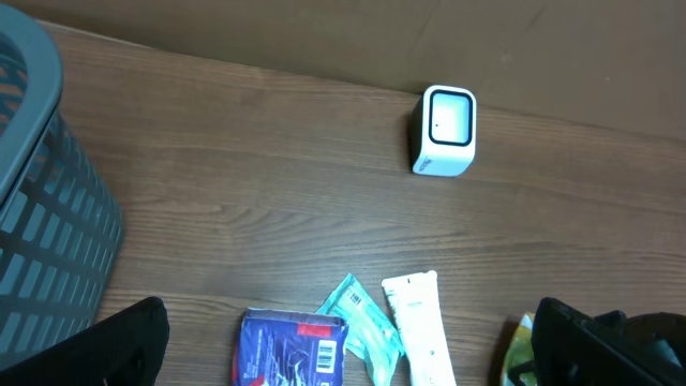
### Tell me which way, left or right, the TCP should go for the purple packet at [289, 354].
The answer is left.

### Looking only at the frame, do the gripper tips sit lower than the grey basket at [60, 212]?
Yes.

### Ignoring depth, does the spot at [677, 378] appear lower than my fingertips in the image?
Yes.

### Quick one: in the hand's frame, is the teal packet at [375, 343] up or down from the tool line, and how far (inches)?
You'd move 11.3in down.

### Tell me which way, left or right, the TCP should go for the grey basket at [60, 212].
The answer is left.

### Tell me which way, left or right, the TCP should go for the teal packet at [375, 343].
The answer is right.

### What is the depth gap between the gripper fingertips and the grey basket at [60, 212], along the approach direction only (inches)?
About 6.8in.

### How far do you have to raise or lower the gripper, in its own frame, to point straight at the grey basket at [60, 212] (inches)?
It's 2.5in down in the gripper's frame.

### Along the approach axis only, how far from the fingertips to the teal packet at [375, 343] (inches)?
Estimated 9.3in.

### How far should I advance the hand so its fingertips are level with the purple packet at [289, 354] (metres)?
Roughly 0.191m.

